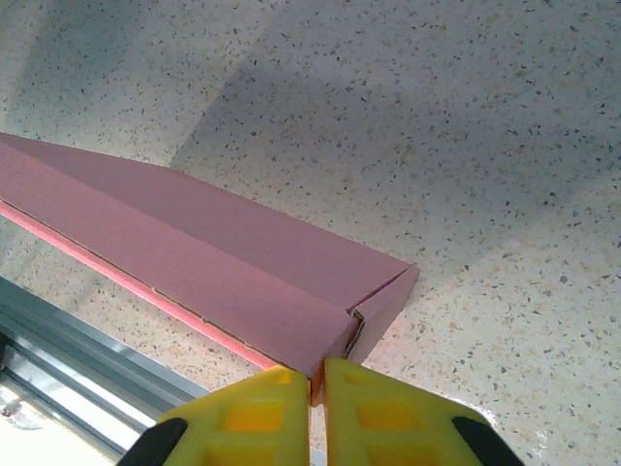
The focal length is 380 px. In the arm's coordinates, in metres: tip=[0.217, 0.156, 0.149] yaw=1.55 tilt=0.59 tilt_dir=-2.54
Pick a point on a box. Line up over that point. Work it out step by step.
Box: pixel (195, 252)
Going straight down, the gripper lands at: (351, 346)
Offset right in the image: about -0.042 m
Offset up in the image: about 0.030 m
Image right, in the arm's axes = (cos(yaw), sin(yaw)) = (cos(1.55), sin(1.55)) = (0.021, 1.000)
Image up, in the arm's axes = (-sin(yaw), cos(yaw)) = (-1.000, 0.021)
Move = offset right * image right + offset up * image up = -0.042 * (0.021, 1.000) + 0.030 * (-1.000, 0.021) = (-0.031, -0.041) m
New position = tip + move = (0.217, 0.156) + (-0.031, -0.041) = (0.186, 0.115) m
Length of the move = sqrt((-0.031)^2 + (-0.041)^2) = 0.051 m
Lined up already (within 0.02 m)? 0.051 >= 0.02, so no
